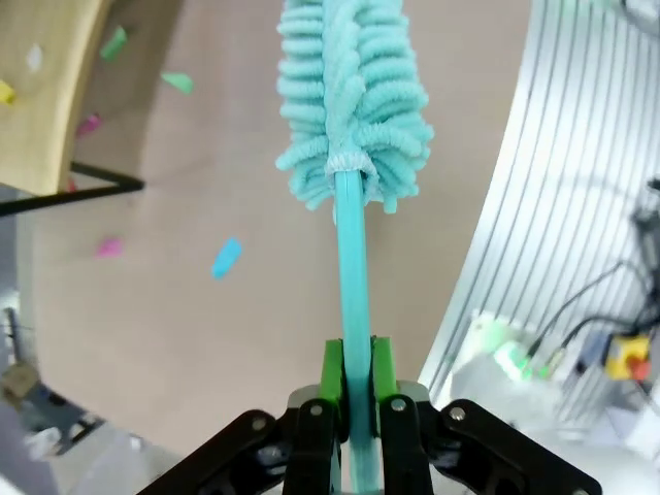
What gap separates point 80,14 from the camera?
0.220 meters

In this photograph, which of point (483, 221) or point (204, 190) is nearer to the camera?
point (204, 190)

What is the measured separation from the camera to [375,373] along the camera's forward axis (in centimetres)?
12.1

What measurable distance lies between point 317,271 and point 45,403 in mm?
1632

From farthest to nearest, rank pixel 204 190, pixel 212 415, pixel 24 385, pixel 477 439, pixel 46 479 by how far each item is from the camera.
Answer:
pixel 46 479
pixel 24 385
pixel 212 415
pixel 204 190
pixel 477 439

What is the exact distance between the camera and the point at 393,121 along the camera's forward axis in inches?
4.93

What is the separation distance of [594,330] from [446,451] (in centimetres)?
64.9

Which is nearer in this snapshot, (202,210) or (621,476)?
(202,210)

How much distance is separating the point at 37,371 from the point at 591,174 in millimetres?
2549

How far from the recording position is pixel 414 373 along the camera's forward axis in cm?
45.2

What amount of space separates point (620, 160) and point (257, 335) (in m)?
0.649

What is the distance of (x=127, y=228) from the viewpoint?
429 mm

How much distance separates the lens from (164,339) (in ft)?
1.515

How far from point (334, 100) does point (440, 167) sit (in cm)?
30.2

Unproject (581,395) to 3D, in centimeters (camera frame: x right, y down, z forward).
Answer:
(49.0, 28.0, 59.4)

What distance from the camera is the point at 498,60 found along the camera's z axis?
35.9cm

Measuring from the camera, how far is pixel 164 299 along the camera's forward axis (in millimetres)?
448

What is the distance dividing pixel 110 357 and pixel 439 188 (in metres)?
0.510

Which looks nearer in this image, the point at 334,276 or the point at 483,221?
the point at 334,276

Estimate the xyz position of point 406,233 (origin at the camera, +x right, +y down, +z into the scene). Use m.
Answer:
(0.081, -0.023, 0.413)

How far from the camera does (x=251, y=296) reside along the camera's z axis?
0.440 m

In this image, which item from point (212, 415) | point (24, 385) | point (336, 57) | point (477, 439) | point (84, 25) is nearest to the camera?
point (477, 439)

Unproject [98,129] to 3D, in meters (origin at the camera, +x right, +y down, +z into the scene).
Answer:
(-0.308, -0.163, 0.402)
